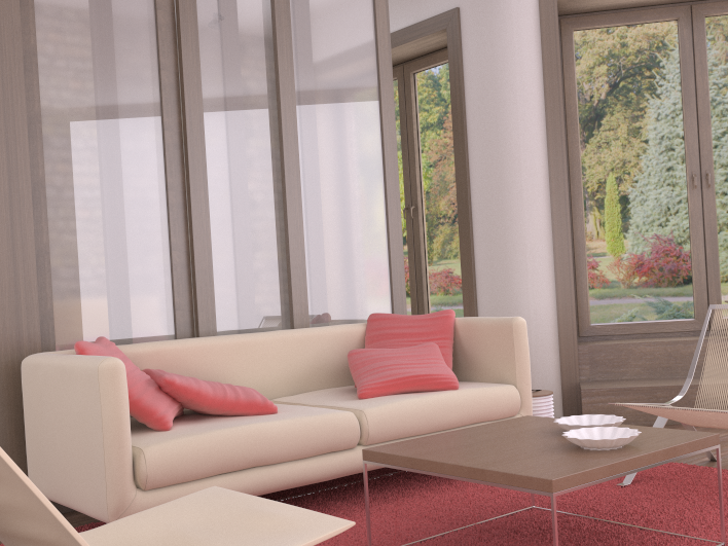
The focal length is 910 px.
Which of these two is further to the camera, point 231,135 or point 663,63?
point 663,63

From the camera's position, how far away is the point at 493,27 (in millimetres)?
6207

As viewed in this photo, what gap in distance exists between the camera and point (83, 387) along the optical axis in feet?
10.8

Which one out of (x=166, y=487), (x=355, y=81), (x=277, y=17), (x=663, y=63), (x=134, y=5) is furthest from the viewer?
(x=663, y=63)

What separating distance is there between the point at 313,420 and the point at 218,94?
193 centimetres

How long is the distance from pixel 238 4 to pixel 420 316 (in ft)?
6.23

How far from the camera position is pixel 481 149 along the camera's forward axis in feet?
20.8

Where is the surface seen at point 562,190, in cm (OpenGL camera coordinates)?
(131, 54, -596)

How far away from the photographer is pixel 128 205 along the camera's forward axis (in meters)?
4.47

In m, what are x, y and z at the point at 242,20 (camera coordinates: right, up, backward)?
(-0.64, 1.33, -4.86)

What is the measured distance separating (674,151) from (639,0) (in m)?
1.04

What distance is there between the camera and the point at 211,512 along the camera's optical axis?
2.50m

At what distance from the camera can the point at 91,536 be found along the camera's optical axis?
2435 mm

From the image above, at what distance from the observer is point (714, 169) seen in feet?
20.2

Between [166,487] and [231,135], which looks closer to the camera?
[166,487]

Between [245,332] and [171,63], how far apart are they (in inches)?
55.6

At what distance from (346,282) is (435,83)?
8.65 feet

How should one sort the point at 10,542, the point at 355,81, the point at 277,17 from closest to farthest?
the point at 10,542
the point at 277,17
the point at 355,81

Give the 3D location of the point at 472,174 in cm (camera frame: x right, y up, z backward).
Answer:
(77, 69, -641)

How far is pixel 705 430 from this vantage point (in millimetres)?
5198

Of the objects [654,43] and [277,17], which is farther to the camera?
[654,43]

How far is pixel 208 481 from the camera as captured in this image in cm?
339

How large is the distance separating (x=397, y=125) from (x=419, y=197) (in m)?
0.66
